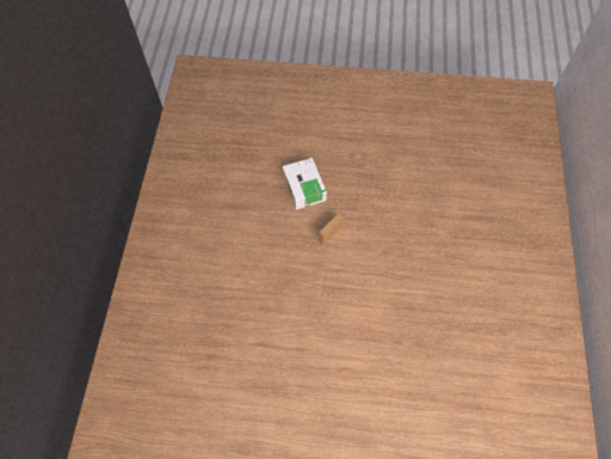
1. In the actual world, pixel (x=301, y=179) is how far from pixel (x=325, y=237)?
139 millimeters
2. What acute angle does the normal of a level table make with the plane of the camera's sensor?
63 deg
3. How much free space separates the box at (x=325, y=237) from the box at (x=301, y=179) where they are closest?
60 millimeters
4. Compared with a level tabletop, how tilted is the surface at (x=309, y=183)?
0 deg
